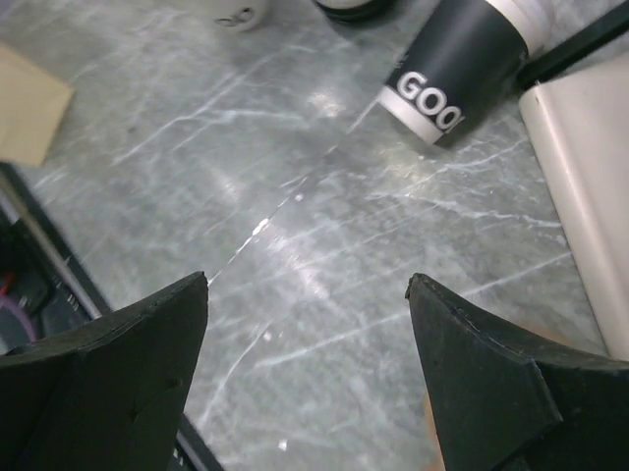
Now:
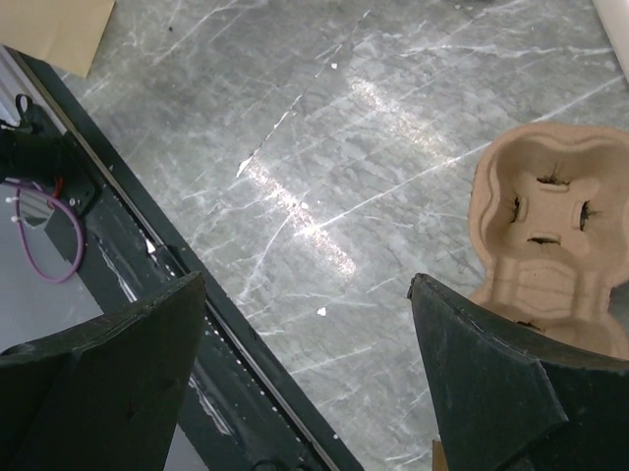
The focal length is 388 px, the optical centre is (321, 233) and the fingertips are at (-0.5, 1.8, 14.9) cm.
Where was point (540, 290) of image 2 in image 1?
out of view
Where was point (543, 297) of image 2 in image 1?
out of view
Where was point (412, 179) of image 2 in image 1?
[373, 325]
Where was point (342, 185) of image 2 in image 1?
[304, 322]
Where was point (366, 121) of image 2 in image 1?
[329, 259]
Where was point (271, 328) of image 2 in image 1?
[231, 456]
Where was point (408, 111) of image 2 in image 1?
[371, 256]
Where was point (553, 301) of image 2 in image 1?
out of view
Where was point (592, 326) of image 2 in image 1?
out of view
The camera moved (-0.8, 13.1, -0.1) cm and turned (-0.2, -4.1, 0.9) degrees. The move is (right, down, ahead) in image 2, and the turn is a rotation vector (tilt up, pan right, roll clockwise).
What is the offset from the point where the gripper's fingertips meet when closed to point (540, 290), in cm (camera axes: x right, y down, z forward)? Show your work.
Same point in image 1: out of view, so can't triangulate
Depth by eye ≈ 24.6 cm
Right of the camera = (x - centre x) * depth / focal length = (540 - 321) * 24.6 / 388 = 13.9 cm
Down from the camera = (y - centre y) * depth / focal length = (290 - 233) * 24.6 / 388 = 3.6 cm
Offset = (right, down, depth) - fingertips = (13.9, 3.6, 24.6) - (-0.5, 1.8, 14.9) = (14.4, 1.8, 9.7) cm
If I closed now, would that point be between the fingertips? no
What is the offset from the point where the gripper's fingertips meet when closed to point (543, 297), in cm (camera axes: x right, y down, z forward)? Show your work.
Same point in image 1: out of view, so can't triangulate
Depth by eye ≈ 24.5 cm
Right of the camera = (x - centre x) * depth / focal length = (543 - 321) * 24.5 / 388 = 14.0 cm
Down from the camera = (y - centre y) * depth / focal length = (297 - 233) * 24.5 / 388 = 4.0 cm
Offset = (right, down, depth) - fingertips = (14.0, 4.0, 24.5) - (-0.5, 1.8, 14.9) = (14.5, 2.2, 9.6) cm
If I closed now, would that point be between the fingertips? no
